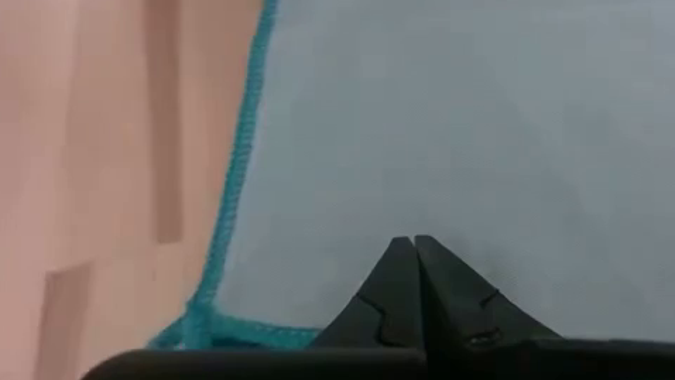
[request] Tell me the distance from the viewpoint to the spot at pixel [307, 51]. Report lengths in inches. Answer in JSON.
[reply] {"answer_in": 5.8}
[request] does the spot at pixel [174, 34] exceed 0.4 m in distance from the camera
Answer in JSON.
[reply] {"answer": false}
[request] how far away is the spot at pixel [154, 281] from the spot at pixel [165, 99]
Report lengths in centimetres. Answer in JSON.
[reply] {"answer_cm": 6.0}
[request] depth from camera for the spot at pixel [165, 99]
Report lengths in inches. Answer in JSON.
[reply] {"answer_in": 6.0}
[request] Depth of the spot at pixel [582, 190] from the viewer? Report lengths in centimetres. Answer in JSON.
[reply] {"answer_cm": 11.0}
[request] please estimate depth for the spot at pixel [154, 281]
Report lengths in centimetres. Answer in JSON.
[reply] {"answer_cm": 12.6}
